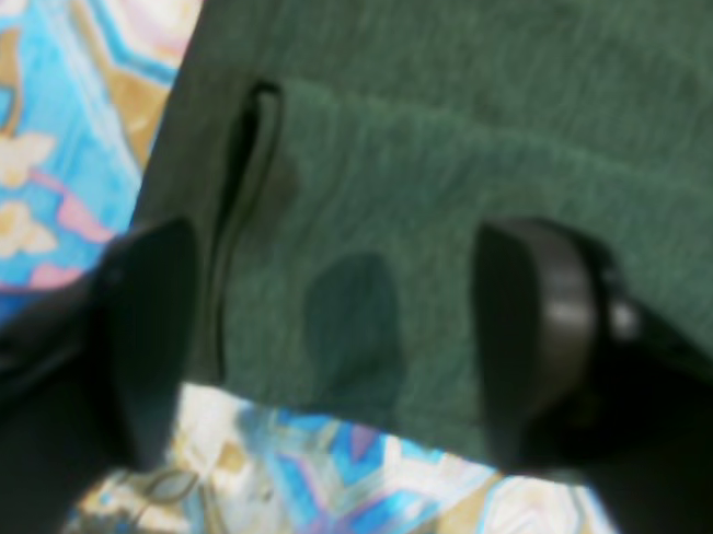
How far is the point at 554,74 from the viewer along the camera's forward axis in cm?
18.6

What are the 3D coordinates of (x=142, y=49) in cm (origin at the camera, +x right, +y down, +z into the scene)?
(-5.3, -5.4, 15.0)

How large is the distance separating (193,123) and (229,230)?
0.031m

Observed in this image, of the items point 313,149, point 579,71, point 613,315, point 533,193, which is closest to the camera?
point 613,315

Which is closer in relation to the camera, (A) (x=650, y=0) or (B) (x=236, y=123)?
(B) (x=236, y=123)

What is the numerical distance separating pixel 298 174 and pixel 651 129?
12.4cm

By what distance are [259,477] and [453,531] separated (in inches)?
2.42

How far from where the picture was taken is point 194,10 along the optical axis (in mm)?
154

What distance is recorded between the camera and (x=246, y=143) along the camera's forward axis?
143 millimetres

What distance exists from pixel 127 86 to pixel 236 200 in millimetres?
42

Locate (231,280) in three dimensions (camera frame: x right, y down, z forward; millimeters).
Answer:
(-29, 3, 139)

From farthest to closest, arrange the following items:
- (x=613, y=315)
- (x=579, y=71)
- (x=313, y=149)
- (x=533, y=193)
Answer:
(x=579, y=71)
(x=533, y=193)
(x=313, y=149)
(x=613, y=315)

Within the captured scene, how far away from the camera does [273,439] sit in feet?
0.519

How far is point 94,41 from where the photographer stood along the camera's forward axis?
0.482ft

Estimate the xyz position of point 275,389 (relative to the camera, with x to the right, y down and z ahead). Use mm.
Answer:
(-22, 32, 156)

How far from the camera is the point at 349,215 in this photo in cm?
14.5

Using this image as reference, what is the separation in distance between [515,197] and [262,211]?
6.8cm

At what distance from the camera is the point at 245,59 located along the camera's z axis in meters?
0.156

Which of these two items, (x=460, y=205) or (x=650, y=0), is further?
(x=650, y=0)

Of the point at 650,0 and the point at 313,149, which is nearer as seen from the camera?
the point at 313,149

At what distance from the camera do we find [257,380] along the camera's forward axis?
0.154m

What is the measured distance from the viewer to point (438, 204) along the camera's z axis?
0.152m

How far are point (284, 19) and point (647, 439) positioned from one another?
0.442ft
